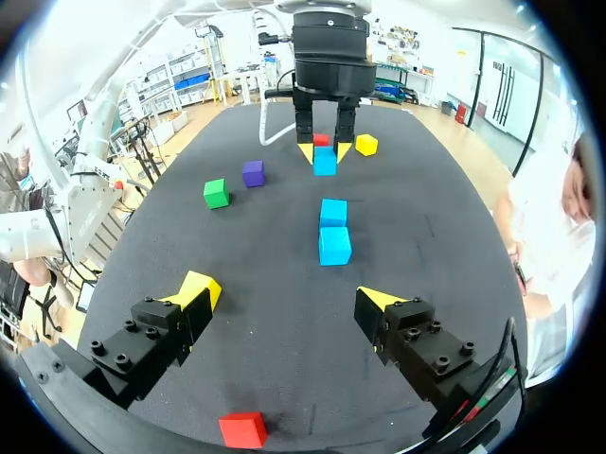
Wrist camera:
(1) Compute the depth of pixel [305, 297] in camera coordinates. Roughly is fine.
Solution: 19 cm
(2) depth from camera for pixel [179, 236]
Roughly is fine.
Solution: 25 cm
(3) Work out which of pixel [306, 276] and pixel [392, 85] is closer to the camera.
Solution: pixel [306, 276]
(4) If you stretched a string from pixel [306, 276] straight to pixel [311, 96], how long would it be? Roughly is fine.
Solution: 19 cm
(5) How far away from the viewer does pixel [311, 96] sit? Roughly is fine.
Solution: 19 cm
